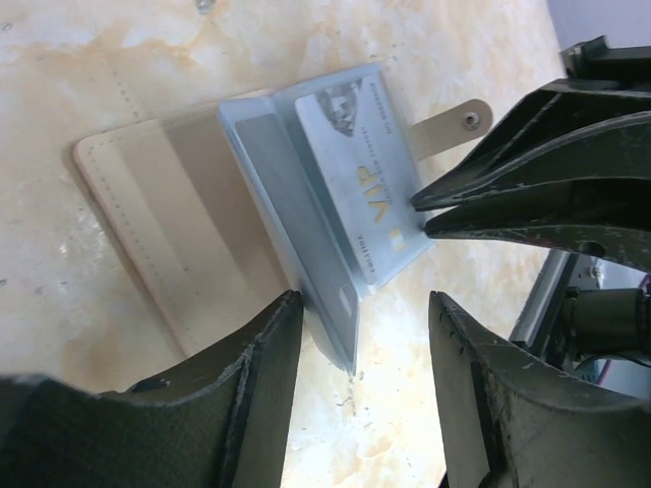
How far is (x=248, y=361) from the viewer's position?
0.09 metres

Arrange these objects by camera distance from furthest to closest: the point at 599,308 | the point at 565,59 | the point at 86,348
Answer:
the point at 599,308 > the point at 565,59 > the point at 86,348

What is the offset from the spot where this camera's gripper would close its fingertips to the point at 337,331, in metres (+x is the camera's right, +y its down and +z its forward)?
(-0.009, 0.011, 0.003)

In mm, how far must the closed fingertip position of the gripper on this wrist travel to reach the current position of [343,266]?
38

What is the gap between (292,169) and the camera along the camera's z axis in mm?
165

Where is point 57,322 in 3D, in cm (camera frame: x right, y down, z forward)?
(-7.6, 2.2, 13.1)

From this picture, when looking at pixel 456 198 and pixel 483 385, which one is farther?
pixel 456 198

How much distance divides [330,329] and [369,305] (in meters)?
0.07

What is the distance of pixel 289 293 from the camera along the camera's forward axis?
0.14 meters

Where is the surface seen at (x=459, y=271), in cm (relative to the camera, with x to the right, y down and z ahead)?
(8.8, 1.8, 28.3)

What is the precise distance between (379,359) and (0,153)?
171 mm

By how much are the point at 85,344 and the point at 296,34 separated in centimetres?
15.6

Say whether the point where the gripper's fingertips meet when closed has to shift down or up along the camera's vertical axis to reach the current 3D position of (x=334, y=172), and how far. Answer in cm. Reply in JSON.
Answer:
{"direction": "up", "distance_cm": 5.0}

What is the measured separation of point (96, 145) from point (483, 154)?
0.512ft

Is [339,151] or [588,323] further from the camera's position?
[588,323]

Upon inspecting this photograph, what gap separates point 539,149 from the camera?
15.4 centimetres

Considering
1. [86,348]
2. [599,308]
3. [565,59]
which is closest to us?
[86,348]

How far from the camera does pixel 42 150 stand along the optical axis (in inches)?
5.22

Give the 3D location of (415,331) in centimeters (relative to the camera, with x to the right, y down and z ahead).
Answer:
(5.1, 4.9, 24.3)

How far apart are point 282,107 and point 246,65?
0.03 meters

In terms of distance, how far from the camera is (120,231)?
0.14m

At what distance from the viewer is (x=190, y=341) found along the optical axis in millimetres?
156

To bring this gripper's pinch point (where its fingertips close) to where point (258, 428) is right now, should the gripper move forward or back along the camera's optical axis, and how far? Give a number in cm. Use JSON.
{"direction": "back", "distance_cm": 5.9}

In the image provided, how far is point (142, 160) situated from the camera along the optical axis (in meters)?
0.15

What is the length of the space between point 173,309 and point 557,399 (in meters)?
0.12

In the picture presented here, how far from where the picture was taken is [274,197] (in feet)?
0.46

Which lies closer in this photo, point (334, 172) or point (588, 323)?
point (334, 172)
